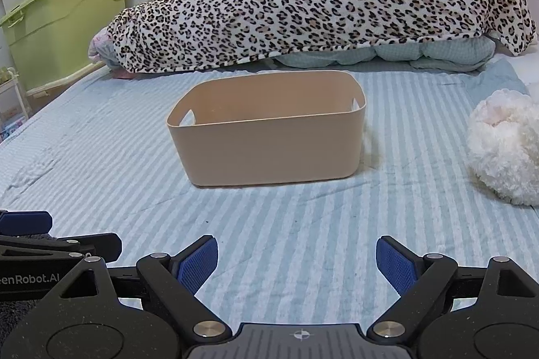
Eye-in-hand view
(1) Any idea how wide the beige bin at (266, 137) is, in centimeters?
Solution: For the beige bin at (266, 137), the width is 27.0 cm.
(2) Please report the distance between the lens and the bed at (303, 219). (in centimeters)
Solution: The z-distance from the camera to the bed at (303, 219) is 39.7 cm.
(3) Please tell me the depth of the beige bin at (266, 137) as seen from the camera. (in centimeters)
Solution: From where the picture was taken, the beige bin at (266, 137) is about 40.2 cm away.
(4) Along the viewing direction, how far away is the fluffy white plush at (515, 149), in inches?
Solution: The camera is separated from the fluffy white plush at (515, 149) by 13.9 in.
